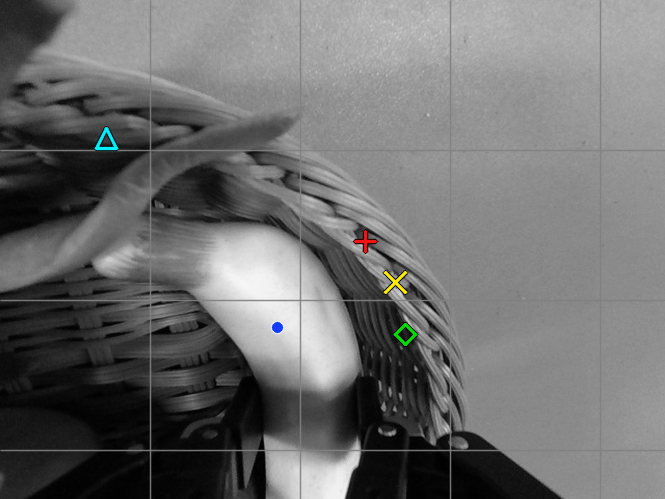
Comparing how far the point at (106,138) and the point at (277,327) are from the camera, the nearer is the point at (106,138).
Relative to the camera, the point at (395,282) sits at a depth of 11.8 centimeters.
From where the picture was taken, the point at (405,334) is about 13.3 centimeters away.
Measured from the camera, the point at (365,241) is 11.2 centimeters away.
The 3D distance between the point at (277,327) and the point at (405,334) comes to 4.3 centimeters.
